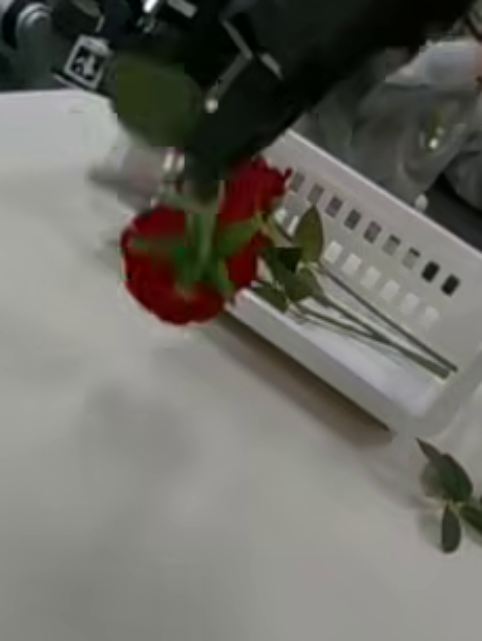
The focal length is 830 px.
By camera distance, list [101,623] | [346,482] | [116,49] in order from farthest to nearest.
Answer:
1. [116,49]
2. [346,482]
3. [101,623]

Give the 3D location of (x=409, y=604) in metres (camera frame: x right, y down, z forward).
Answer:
(0.106, 0.178, 0.498)

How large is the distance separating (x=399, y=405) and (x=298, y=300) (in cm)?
16.6

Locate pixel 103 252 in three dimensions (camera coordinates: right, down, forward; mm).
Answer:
(-118, -57, 722)

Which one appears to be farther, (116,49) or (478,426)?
(116,49)

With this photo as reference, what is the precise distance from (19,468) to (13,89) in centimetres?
200.3

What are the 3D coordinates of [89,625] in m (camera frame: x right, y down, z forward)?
(-0.072, 0.144, 0.375)

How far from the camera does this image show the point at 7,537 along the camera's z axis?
0.399 metres

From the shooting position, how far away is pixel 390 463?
64.1 cm

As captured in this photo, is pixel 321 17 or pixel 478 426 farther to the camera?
pixel 478 426

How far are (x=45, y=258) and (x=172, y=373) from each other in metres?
0.148

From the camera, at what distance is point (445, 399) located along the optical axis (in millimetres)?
618

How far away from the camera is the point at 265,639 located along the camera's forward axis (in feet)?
1.370

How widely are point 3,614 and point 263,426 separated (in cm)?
27.5

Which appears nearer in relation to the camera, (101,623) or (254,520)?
(101,623)

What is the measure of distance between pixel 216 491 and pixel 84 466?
86 millimetres

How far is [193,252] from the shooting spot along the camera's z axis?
47.9 cm

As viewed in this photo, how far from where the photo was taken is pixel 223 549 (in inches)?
18.25

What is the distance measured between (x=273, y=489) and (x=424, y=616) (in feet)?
0.412

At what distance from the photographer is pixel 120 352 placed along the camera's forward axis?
0.595 metres

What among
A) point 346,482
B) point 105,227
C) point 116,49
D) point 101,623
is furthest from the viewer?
point 116,49

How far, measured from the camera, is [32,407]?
19.52 inches

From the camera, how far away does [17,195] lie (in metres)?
0.735
